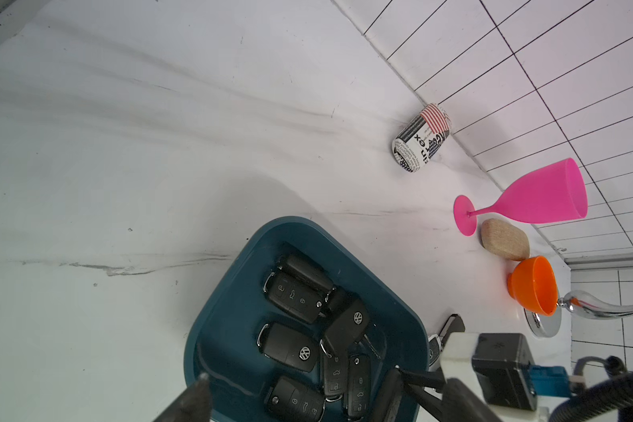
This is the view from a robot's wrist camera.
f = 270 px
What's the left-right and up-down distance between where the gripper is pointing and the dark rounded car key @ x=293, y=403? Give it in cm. Move 2.7 centimeters left and 16.5 centimeters down.
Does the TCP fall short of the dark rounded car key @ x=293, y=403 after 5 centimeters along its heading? yes
